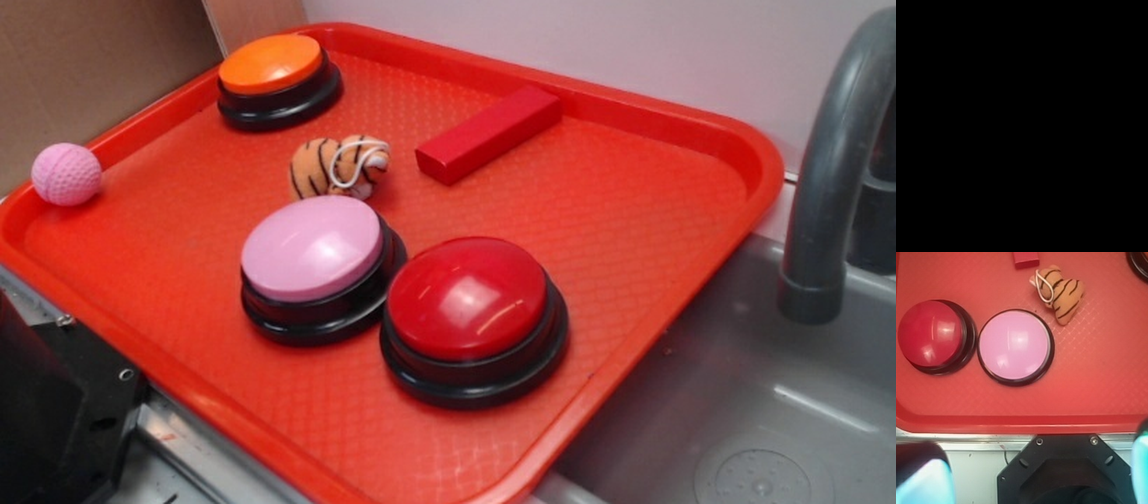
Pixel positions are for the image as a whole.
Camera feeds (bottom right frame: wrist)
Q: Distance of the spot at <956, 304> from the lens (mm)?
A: 278 mm
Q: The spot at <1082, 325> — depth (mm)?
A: 285 mm
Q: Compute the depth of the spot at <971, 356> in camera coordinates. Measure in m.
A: 0.290 m
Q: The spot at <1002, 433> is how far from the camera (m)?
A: 0.280 m
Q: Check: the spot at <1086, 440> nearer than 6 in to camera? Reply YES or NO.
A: NO
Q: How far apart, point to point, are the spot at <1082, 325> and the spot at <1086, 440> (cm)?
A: 13.2 cm
